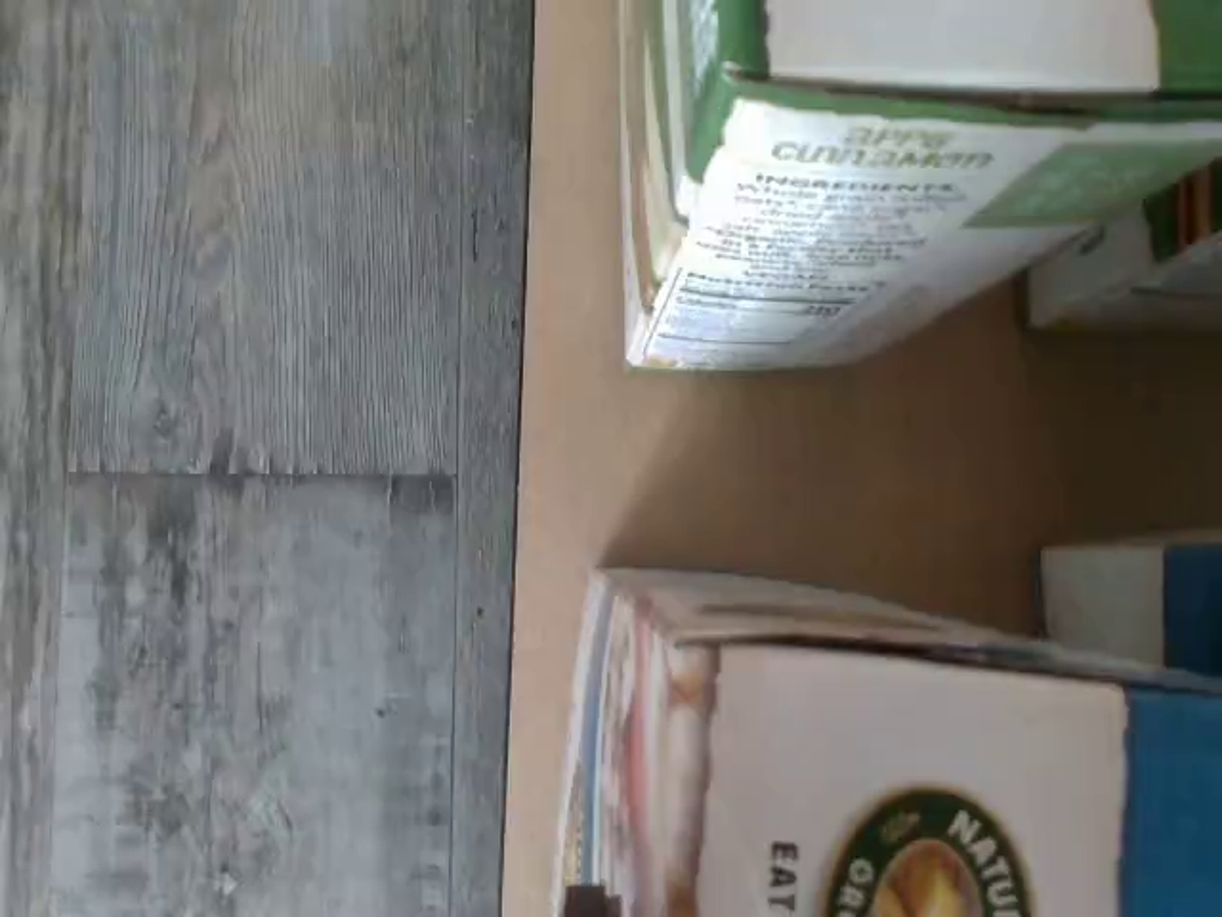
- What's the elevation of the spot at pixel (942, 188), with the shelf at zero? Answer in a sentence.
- Relative to the shelf, the height of the spot at pixel (942, 188) is 6.9 inches.
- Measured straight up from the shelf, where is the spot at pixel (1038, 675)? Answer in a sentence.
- The spot at pixel (1038, 675) is 8.0 inches above the shelf.
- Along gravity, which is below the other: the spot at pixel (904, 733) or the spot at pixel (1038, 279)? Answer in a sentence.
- The one that's lower is the spot at pixel (1038, 279).
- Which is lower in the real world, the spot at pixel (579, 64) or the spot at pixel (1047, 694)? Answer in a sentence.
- The one that's lower is the spot at pixel (579, 64).
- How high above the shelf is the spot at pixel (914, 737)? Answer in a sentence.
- The spot at pixel (914, 737) is 8.1 inches above the shelf.
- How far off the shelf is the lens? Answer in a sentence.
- The camera is 12.6 inches above the shelf.
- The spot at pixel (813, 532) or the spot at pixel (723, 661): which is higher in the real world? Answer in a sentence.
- The one that's higher is the spot at pixel (723, 661).
